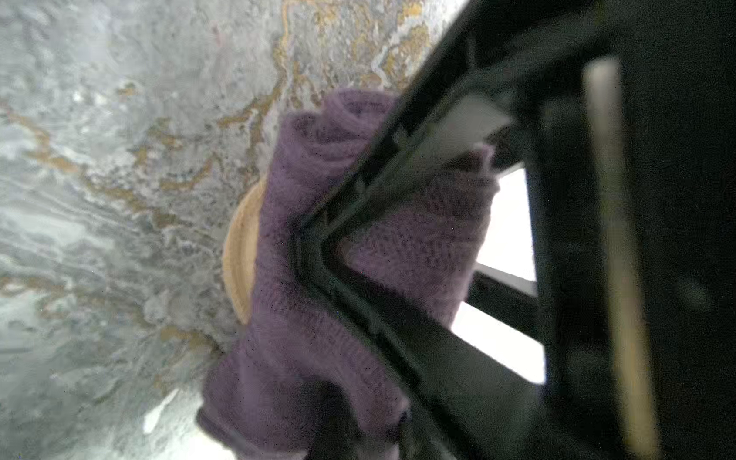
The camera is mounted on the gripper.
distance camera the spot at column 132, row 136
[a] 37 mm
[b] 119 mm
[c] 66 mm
[c]
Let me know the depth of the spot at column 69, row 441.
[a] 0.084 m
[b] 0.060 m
[a]
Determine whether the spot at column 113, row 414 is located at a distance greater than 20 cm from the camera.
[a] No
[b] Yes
[a]
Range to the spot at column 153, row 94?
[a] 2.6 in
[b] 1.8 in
[a]
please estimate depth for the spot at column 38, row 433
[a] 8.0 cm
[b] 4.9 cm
[a]
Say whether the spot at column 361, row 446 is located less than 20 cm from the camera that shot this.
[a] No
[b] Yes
[b]
